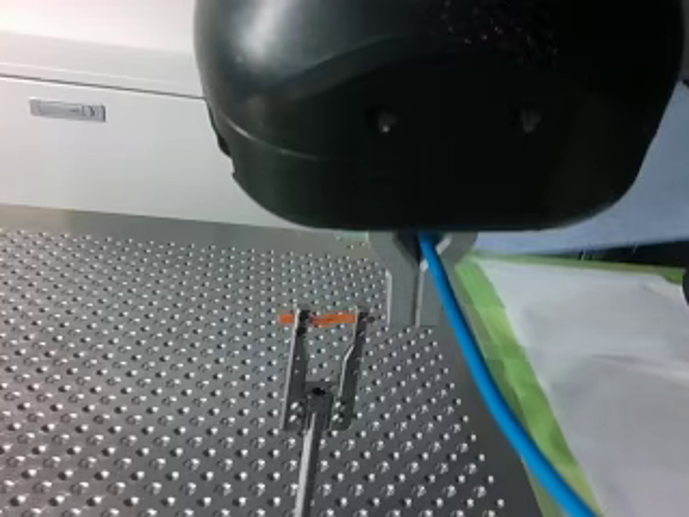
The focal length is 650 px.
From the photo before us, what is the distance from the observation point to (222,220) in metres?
1.229

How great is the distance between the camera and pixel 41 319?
1.711 ft

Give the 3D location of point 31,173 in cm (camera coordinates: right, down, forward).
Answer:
(-53.5, -14.5, 114.8)

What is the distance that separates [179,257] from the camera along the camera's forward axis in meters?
0.649

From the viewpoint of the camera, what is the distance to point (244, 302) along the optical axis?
0.585 metres

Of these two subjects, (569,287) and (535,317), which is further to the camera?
(569,287)

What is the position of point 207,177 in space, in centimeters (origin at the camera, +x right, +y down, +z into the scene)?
(-24.5, -14.5, 119.1)

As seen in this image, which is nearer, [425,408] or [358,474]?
[358,474]

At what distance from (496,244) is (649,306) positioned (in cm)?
18.9

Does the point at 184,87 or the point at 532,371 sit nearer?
the point at 532,371

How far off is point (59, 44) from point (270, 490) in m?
1.062

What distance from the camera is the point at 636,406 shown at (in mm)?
535

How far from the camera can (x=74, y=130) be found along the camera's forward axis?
3.692 feet

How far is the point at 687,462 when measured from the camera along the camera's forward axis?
47.8cm

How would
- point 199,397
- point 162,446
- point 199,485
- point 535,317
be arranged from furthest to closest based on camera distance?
1. point 535,317
2. point 199,397
3. point 162,446
4. point 199,485

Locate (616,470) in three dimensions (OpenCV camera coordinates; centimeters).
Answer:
(19.1, 14.9, 45.1)

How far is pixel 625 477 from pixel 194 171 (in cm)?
92.1

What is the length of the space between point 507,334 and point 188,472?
32.1 cm

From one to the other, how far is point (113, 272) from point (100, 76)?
612 mm

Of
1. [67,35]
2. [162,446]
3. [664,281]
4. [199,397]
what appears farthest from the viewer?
[67,35]

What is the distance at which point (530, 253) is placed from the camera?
2.618ft

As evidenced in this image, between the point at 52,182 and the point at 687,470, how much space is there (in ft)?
3.489

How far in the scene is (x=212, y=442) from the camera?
0.422 m
